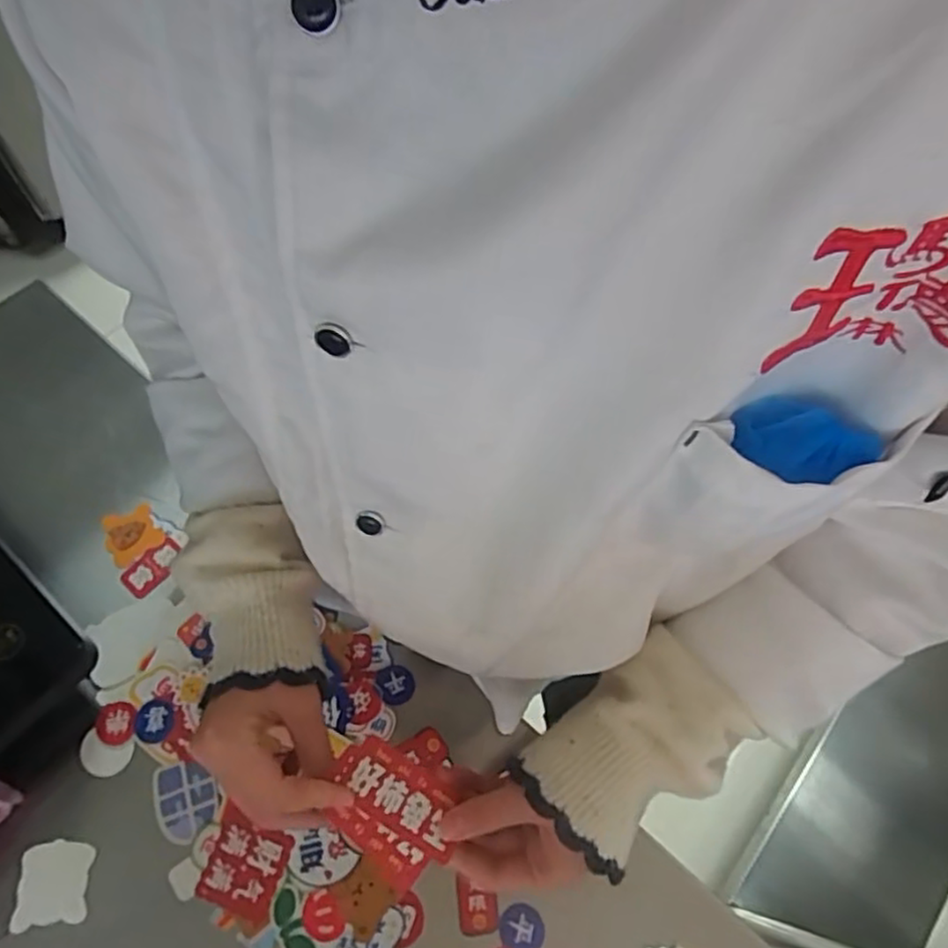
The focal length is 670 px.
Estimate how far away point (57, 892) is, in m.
0.438
